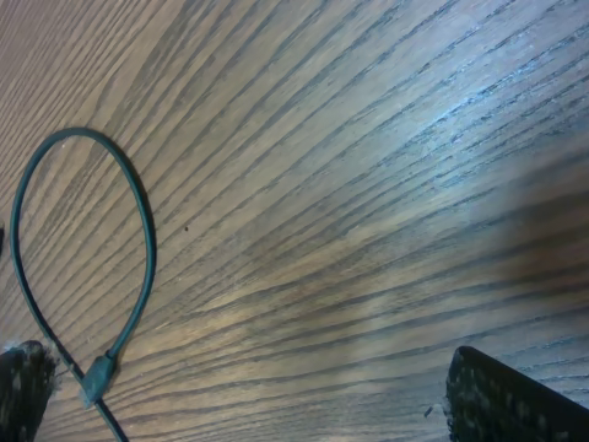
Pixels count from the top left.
(1) If I'm looking through this camera, how far away is pixel (475,77)?
Solution: 11.7 cm.
(2) Does pixel (156,77) lie farther from the camera than pixel (314,87)? Answer yes or no.
Solution: Yes.
(3) checking depth order, pixel (419,76) or pixel (104,398) nearer the camera?
Solution: Pixel (419,76).
(4) Estimate depth: pixel (43,279).
Solution: 24.3 cm.
(5) What depth does the camera see pixel (112,394) at?
Solution: 22.5 cm.
(6) Measure pixel (112,394) to pixel (475,77), straight line.
Solution: 23.9 cm.
